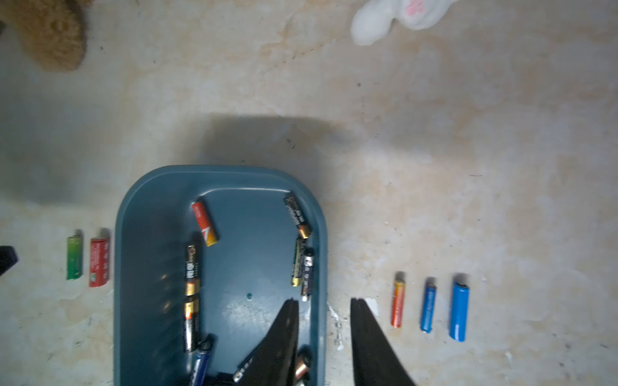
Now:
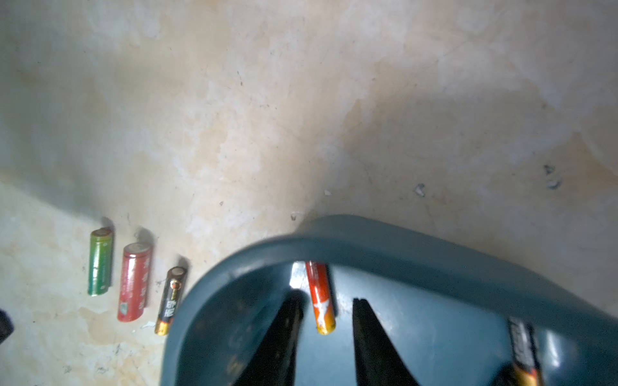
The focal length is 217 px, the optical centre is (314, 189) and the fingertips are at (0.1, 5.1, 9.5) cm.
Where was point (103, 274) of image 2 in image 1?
[77, 264]
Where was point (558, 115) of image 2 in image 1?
[285, 119]
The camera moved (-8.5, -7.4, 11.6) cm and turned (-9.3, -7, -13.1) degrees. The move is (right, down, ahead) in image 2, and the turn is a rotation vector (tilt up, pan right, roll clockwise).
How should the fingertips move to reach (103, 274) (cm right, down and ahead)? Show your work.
Match in image 1: (77, 264)
Lens distortion: small
Without the rotation = (77, 264) rotated by (9.3, 7, 13.1) degrees = (127, 176)
Disparity in y = 176 - 274 = -98 px
Pixels from centre = 176 - 189 = -13 px
Depth = (focal length × move down - pixels from centre × move ahead) / disparity = (217 × (-7.4) - (-13) × 11.6) / (-98) = (-1605.8 - (-150.8)) / (-98) = -1455 / (-98) = 14.8 cm
Right of the camera ≈ -14.4 cm
Down from the camera ≈ 5.4 cm
From the fingertips = (right, down, depth) - fingertips = (-14.4, 5.4, 14.8) - (0.1, 5.1, 9.5) = (-14.5, 0.3, 5.3) cm
If I closed now, would that point be between the fingertips? no
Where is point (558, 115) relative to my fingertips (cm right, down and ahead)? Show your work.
Match in image 1: (285, 119)
Lens distortion: small
Without the rotation = (285, 119) rotated by (9.3, 7, 13.1) degrees = (332, 76)
Disparity in x = 332 - 558 = -226 px
Pixels from centre = 332 - 314 = 18 px
Depth = (focal length × move right - pixels from centre × move ahead) / disparity = (217 × (-8.5) - 18 × 11.6) / (-226) = (-1844.5 - 208.8) / (-226) = -2053.3 / (-226) = 9.1 cm
Right of the camera ≈ 10.3 cm
Down from the camera ≈ -2.9 cm
From the fingertips = (right, down, depth) - fingertips = (10.3, -2.9, 9.1) - (0.1, 5.1, 9.5) = (10.2, -8.0, -0.4) cm
If I closed now, would that point be between the fingertips? no
